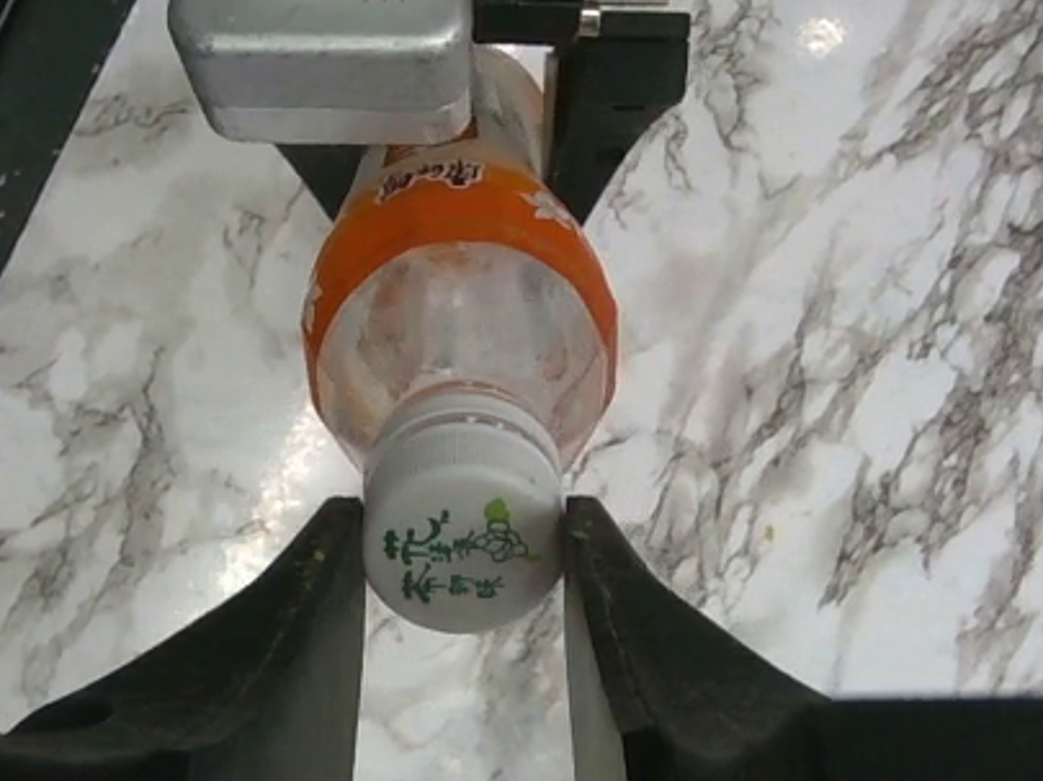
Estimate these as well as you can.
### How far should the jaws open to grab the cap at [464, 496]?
2.6 cm

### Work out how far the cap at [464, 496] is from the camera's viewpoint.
13.3 cm

